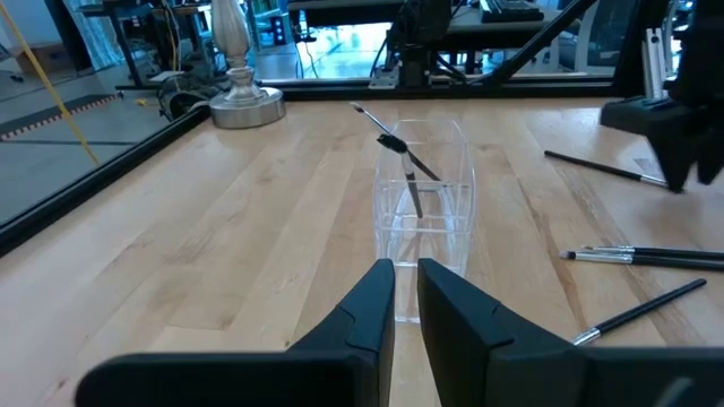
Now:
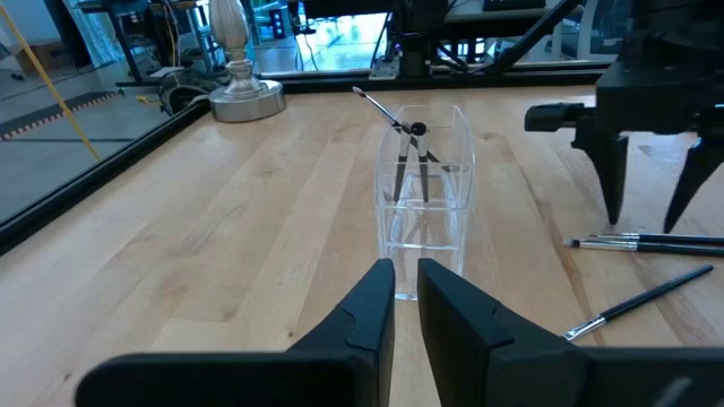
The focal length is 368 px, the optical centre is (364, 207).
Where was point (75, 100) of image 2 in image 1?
[74, 102]
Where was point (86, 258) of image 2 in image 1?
[83, 263]
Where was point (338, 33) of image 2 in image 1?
[339, 40]
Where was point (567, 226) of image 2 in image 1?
[563, 239]
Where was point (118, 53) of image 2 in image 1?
[118, 57]
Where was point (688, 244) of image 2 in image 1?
[682, 258]
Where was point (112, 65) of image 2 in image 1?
[112, 68]
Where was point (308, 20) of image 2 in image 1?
[309, 28]
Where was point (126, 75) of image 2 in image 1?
[126, 78]
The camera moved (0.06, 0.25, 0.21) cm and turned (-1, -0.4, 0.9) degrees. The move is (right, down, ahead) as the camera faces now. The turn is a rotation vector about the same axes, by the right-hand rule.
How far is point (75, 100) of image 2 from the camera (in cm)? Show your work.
Match in image 1: (74, 102)
Lens distortion: small
Corrected for the turn = (74, 102) rotated by (1, 0.4, -0.9) degrees = (75, 100)
Shift in x = 75 - 75 = 0 px, too small to triangulate
Depth by eye ~ 342.1 cm
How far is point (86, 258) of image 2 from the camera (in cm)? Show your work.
Match in image 1: (83, 263)
Lens distortion: small
Corrected for the turn = (83, 263) rotated by (1, 0.4, -0.9) degrees = (89, 261)
Shift in x = 89 - 86 = 3 px, too small to triangulate
Depth by eye ~ 32.2 cm
